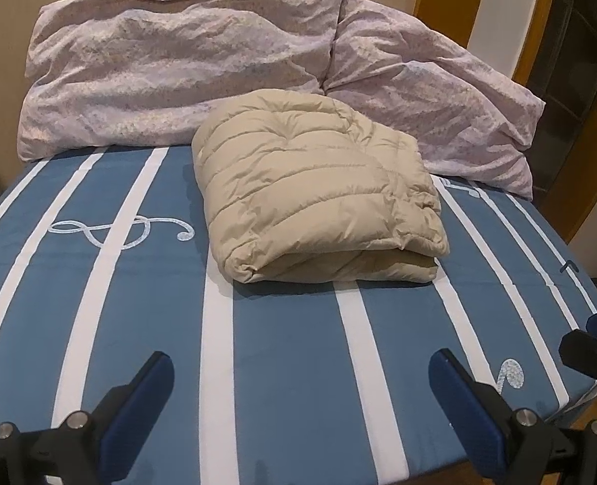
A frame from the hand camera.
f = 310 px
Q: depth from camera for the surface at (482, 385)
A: ~0.076m
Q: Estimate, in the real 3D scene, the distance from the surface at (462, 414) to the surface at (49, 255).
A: ~0.407m
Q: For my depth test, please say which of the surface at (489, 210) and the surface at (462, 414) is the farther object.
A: the surface at (489, 210)
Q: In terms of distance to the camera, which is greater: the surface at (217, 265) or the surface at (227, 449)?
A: the surface at (217, 265)
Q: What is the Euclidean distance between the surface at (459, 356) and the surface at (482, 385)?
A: ~0.237m
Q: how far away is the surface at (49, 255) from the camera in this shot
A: ~0.279m
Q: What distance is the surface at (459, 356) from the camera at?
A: ~0.273m
